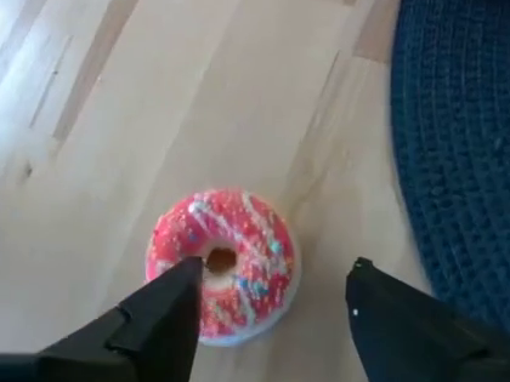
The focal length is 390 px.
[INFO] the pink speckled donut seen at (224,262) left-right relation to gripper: Left.
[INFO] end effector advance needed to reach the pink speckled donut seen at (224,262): 1.7 cm.
